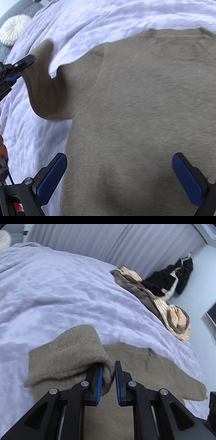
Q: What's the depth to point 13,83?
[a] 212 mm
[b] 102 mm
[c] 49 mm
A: a
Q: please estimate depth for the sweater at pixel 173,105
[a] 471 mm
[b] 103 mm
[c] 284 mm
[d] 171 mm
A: d
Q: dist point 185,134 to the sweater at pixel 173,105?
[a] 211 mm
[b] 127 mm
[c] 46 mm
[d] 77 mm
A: c
